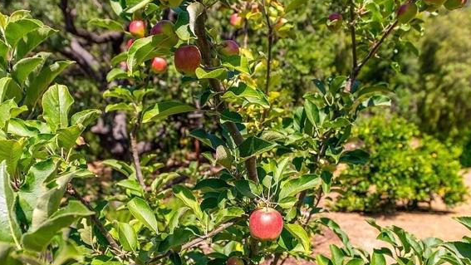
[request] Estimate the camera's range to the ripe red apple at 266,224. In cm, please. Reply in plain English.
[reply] In camera coordinates, the ripe red apple at 266,224 has a depth of 91 cm.
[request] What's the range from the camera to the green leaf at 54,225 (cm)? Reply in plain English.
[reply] The green leaf at 54,225 sits 64 cm from the camera.
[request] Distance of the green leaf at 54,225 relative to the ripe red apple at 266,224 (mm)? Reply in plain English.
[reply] The real-world distance between the ripe red apple at 266,224 and the green leaf at 54,225 is approximately 386 mm.
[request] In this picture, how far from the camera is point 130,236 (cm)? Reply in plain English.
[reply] From the lens, point 130,236 is about 97 cm away.
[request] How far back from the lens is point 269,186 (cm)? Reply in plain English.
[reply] From the lens, point 269,186 is about 101 cm away.
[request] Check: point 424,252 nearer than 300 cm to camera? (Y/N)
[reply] Y
